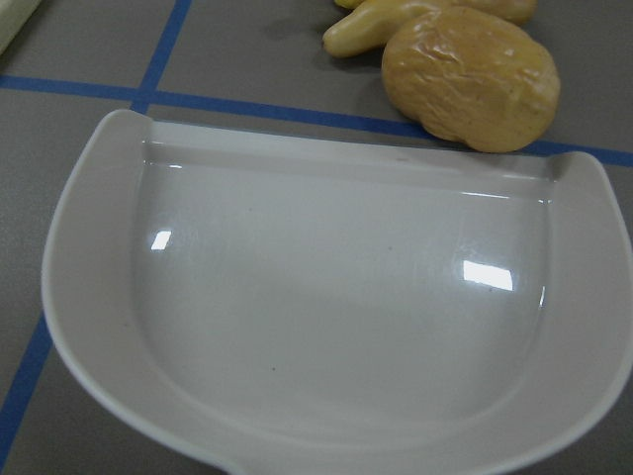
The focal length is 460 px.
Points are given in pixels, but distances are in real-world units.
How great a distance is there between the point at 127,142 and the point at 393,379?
0.17m

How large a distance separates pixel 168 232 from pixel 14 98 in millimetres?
134

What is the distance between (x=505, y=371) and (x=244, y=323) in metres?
0.12

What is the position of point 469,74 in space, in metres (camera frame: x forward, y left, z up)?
(0.210, -0.069, 0.075)

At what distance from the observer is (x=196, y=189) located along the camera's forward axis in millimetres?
236

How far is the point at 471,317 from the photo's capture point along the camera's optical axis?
0.21m

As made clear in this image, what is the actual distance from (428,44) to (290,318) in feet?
0.48

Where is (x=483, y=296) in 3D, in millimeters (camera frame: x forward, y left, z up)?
(213, -77, -26)

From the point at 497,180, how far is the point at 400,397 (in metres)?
0.12

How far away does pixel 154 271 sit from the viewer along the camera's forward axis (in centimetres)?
21.5

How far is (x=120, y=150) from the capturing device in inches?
9.18

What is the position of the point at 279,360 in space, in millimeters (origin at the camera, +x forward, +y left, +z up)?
(198, 16, -52)

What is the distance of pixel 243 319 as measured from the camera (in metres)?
0.21

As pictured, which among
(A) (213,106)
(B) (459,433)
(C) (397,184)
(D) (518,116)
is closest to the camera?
(B) (459,433)

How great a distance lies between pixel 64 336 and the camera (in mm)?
169

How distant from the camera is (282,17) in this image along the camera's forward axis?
29.9 centimetres

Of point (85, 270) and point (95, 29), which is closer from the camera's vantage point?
point (85, 270)

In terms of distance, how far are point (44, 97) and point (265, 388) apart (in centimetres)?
21.1

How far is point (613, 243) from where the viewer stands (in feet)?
0.66

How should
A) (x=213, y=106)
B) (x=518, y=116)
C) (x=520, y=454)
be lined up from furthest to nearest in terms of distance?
(x=213, y=106) > (x=518, y=116) > (x=520, y=454)

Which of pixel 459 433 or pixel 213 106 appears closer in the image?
pixel 459 433

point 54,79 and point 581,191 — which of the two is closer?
point 581,191

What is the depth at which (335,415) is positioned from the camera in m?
0.19
